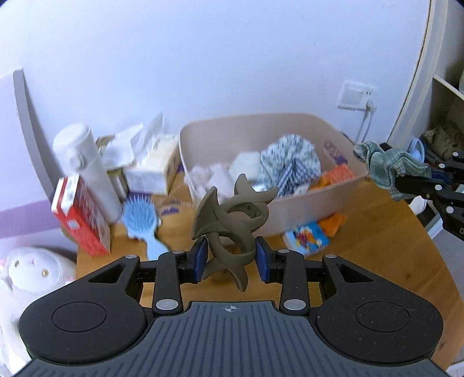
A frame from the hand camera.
Compared to 73 mm, is the blue-white patterned cloth at column 290, row 164 wider?
[1] No
[2] Yes
=> 2
